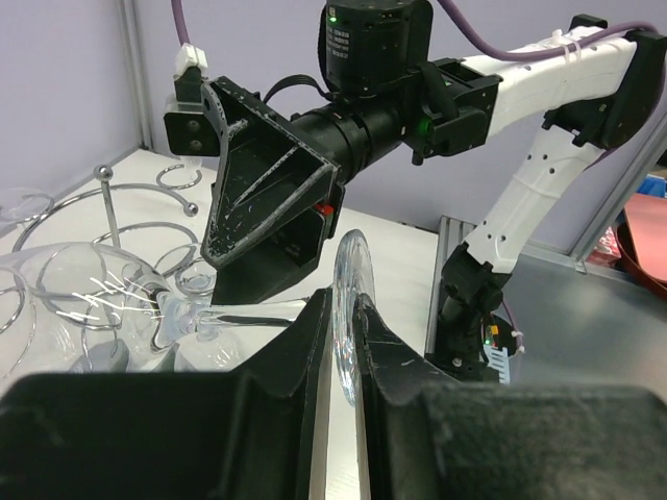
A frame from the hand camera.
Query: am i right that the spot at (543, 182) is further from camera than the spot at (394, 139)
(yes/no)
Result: yes
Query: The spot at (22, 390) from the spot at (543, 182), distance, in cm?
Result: 53.6 cm
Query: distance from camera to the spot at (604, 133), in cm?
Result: 42.8 cm
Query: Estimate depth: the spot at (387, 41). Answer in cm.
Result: 26.0 cm
